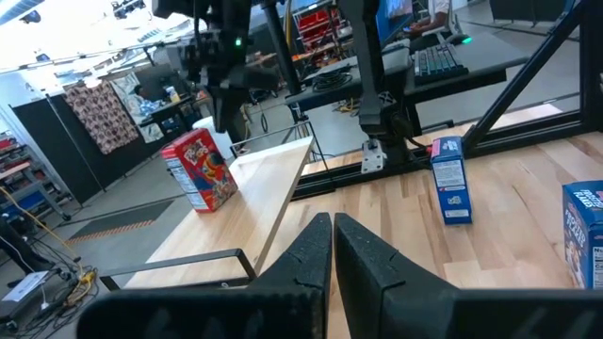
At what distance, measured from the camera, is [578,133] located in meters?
0.57

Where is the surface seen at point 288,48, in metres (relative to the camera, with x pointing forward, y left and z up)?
(1.124, 0.057, 0.458)

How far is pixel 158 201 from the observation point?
3.70 m

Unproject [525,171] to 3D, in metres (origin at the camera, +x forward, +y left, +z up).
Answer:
(0.532, -0.389, 0.001)

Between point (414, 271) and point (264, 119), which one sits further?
point (264, 119)

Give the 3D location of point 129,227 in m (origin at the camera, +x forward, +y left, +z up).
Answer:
(3.333, 1.921, -0.606)

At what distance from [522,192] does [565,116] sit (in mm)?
243

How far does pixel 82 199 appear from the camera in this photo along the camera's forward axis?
4.71 metres

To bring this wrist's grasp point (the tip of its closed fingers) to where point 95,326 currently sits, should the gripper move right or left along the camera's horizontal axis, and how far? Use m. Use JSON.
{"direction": "left", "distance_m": 0.035}

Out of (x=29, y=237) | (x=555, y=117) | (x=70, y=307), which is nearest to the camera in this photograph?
(x=555, y=117)

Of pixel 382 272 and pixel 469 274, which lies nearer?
pixel 382 272

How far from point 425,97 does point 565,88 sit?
8.134ft

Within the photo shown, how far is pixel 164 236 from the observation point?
9.214 ft

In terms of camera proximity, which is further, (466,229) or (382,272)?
(466,229)

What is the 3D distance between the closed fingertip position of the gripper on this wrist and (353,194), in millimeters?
572

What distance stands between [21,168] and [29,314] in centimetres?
256.4

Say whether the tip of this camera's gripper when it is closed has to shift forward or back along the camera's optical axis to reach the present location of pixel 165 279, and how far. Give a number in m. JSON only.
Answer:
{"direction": "forward", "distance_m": 0.263}

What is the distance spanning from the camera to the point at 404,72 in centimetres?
103.3

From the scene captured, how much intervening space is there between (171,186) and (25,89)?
2.73 meters

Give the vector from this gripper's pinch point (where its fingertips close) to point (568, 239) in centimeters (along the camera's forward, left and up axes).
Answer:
(21.0, -27.0, -5.2)

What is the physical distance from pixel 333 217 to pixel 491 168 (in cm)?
31.6

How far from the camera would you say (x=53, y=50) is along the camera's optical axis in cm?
459.9

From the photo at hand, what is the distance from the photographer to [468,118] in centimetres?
270.3

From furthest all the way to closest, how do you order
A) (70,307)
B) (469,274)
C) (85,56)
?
(85,56)
(70,307)
(469,274)

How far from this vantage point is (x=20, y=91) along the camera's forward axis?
4375 millimetres

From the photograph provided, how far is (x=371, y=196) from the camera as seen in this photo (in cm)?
64.3

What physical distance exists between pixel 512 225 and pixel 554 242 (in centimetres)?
5.5
